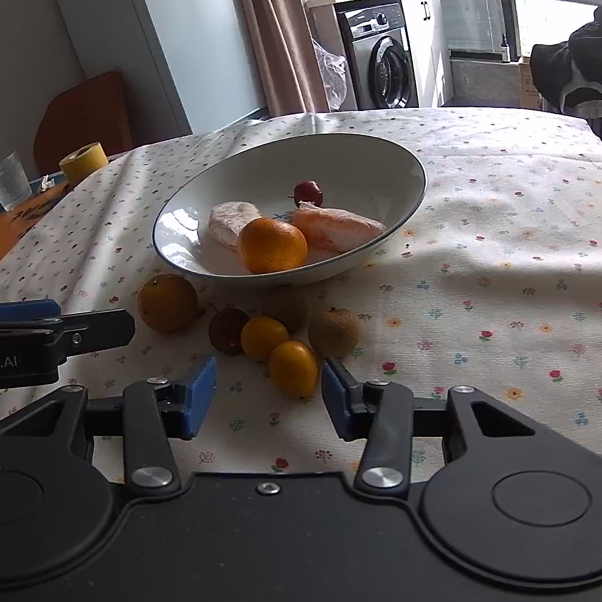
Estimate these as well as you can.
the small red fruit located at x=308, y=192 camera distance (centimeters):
30
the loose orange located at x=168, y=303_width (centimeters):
4
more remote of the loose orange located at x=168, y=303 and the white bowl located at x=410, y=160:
white bowl
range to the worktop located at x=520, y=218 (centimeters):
24
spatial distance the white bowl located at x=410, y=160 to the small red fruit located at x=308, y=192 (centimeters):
8
